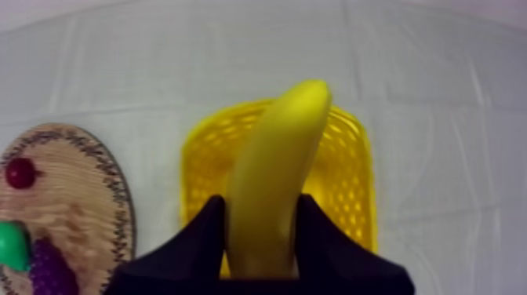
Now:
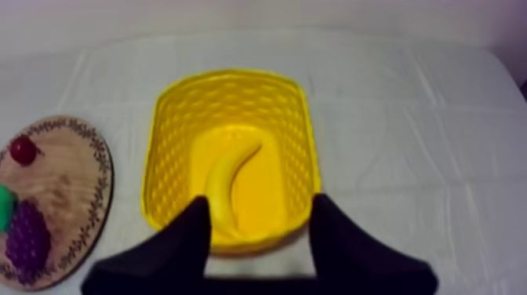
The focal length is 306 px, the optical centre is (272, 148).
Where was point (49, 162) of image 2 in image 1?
[52, 185]
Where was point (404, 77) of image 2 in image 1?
[457, 71]
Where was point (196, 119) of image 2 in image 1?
[227, 143]
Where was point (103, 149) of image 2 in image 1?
[115, 174]
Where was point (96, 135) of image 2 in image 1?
[102, 154]
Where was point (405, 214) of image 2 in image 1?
[441, 244]
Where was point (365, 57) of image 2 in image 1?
[418, 42]
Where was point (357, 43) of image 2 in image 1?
[409, 20]
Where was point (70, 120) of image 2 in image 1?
[68, 130]
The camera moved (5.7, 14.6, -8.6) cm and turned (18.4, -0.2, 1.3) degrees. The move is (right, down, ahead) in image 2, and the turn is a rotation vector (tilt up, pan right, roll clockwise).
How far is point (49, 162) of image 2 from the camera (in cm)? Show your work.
Same point in image 1: (52, 185)
Lens distortion: too large to triangulate
Estimated depth ≈ 40.5 cm
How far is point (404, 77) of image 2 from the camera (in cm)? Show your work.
Same point in image 1: (457, 71)
Lens distortion: too large to triangulate
Estimated depth ≈ 53.9 cm
